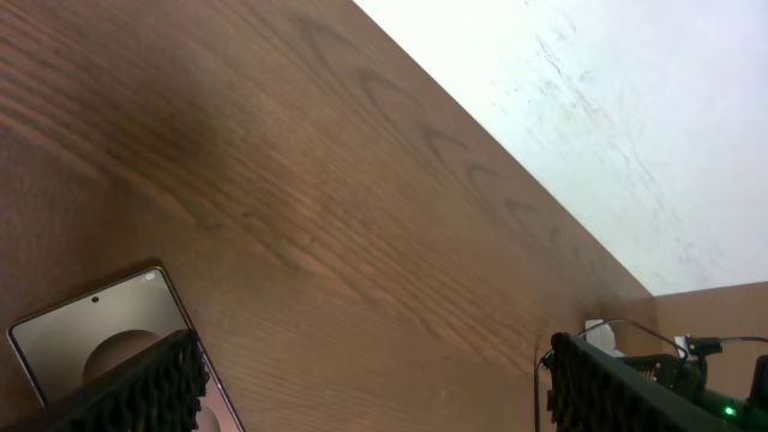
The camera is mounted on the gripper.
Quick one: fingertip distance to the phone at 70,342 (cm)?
21.3 cm.
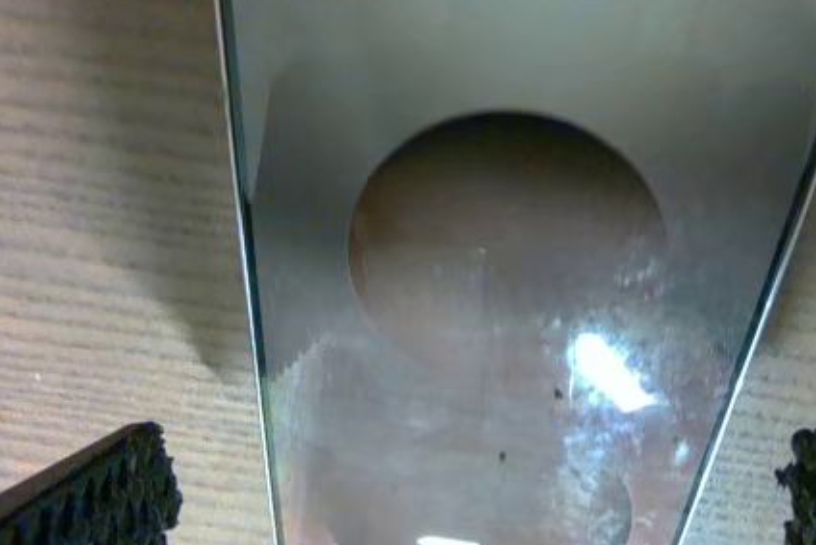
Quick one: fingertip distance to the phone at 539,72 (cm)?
5.8 cm.
